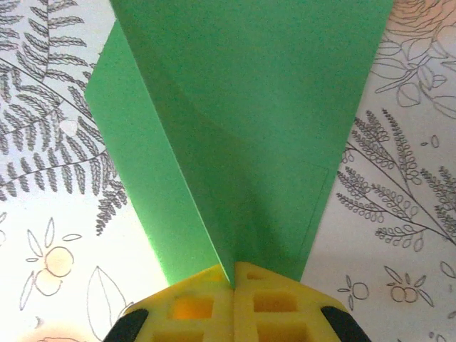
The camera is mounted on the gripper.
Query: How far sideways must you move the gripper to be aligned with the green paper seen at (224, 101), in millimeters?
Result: 3 millimetres left.
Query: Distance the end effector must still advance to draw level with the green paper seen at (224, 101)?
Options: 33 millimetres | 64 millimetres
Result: 33 millimetres
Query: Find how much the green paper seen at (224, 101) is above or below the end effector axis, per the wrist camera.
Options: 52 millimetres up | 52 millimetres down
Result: 52 millimetres up
